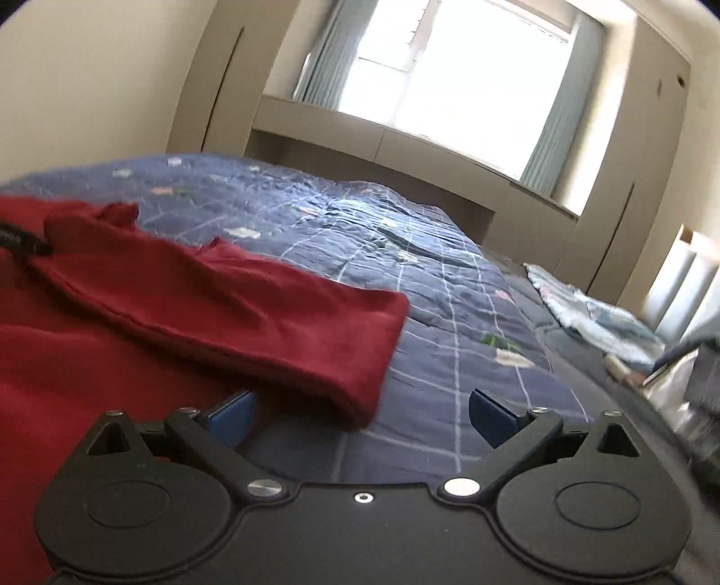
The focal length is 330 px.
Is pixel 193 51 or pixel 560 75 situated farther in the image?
pixel 560 75

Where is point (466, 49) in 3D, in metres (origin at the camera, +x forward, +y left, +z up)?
(1.728, -0.701, 1.798)

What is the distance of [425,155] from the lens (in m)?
1.52

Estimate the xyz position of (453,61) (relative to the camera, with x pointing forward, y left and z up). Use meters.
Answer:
(1.779, -0.607, 1.695)

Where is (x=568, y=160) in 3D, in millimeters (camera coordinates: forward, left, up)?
(1772, -1345, 985)

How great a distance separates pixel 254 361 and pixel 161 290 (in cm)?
10.5

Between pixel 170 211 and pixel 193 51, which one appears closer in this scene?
pixel 170 211

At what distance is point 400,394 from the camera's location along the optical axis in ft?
0.72

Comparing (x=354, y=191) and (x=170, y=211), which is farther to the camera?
(x=354, y=191)

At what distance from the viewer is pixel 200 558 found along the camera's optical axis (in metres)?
0.04

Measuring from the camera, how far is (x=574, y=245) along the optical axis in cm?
158.8

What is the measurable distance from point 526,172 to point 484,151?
0.32m

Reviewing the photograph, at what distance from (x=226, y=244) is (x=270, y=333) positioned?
166mm

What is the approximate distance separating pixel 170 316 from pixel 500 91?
242.6cm

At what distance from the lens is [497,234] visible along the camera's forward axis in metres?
1.63

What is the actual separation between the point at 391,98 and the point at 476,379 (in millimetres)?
2225

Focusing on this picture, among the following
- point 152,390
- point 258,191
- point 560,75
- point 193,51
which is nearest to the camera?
point 152,390

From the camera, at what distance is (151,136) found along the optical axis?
139.8cm

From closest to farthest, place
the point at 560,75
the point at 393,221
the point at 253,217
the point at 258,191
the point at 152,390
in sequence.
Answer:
the point at 152,390, the point at 253,217, the point at 258,191, the point at 393,221, the point at 560,75

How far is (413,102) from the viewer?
75.98 inches

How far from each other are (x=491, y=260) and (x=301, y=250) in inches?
31.79

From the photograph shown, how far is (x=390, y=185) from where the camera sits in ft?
5.60

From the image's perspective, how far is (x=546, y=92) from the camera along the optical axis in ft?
5.68
